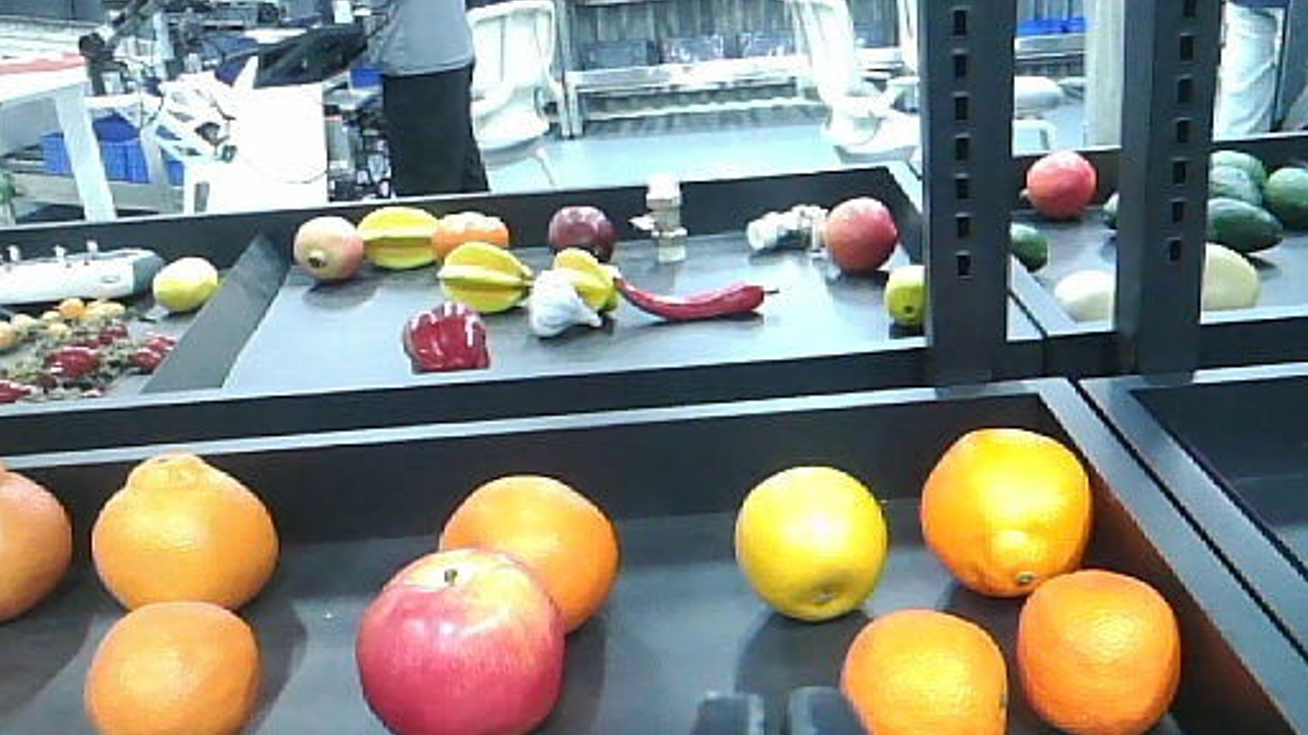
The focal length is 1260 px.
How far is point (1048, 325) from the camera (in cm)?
93.4
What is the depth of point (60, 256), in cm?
145.6
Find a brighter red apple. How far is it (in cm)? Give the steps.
Pixel: (461, 639)
Opposite edges: (366, 699), (553, 605)
Size in pixels = sqrt((553 - 366)^2 + (699 - 605)^2) = 209 px
Real size ≈ 9.3 cm
Distance from the camera = focal length * real size / size in pixels = 1260 * 9.3 / 209 = 56.1 cm
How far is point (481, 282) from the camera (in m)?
1.310
